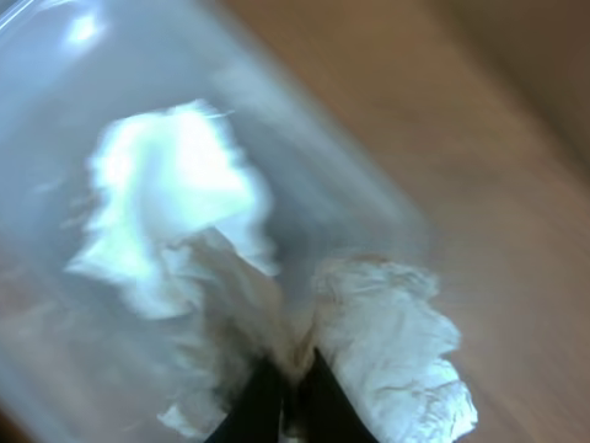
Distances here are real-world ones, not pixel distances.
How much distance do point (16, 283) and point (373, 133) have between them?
10.93 inches

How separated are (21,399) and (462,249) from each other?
0.33m

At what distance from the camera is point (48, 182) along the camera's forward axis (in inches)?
11.21

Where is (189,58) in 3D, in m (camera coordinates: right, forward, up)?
(-0.078, 0.297, 0.122)

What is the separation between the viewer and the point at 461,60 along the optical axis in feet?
1.00

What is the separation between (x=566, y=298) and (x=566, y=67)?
0.18 metres

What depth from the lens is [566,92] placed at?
0.30 metres

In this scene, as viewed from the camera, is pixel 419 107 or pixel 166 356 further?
pixel 419 107

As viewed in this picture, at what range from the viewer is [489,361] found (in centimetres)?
28.7

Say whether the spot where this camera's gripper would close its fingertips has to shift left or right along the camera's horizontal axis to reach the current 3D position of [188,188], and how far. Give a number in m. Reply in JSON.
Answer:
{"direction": "left", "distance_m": 0.076}

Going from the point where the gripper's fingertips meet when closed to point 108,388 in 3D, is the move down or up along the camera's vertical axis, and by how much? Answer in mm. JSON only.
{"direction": "down", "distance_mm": 82}

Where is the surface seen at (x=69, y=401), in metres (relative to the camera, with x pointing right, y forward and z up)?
(-0.156, 0.274, -0.125)

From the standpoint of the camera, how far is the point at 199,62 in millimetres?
297

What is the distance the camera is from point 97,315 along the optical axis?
27.9 cm

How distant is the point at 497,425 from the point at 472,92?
245 mm

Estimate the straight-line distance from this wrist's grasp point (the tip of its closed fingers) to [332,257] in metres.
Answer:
0.20

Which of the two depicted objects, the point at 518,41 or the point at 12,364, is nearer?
the point at 12,364

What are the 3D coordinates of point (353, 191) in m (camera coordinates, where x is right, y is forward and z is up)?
(0.043, 0.294, 0.022)

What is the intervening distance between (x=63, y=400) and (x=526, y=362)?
330 millimetres

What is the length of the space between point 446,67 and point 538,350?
22.2 cm

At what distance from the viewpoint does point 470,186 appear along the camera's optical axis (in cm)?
29.8

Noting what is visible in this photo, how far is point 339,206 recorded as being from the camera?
0.29m

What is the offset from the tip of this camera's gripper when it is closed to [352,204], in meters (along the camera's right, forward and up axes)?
(0.043, 0.198, 0.046)

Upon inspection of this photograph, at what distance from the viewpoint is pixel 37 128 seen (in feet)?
0.94
